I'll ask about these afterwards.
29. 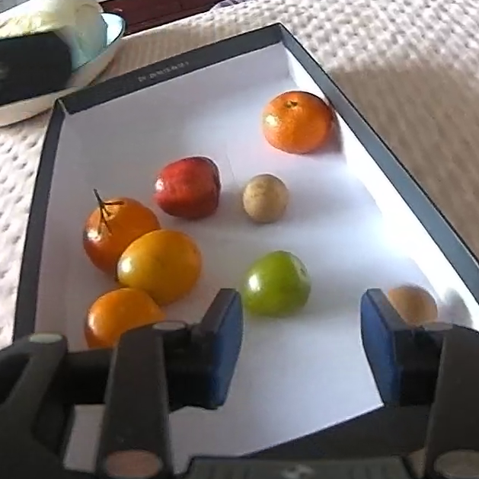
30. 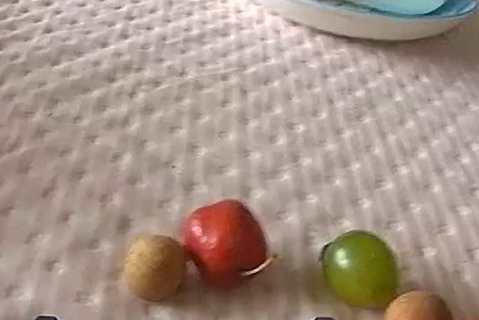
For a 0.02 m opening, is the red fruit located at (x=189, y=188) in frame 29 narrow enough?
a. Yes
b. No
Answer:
b
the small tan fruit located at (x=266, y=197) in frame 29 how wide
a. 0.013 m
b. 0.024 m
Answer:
b
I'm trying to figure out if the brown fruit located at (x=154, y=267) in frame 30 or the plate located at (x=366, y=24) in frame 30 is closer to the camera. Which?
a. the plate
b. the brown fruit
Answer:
b
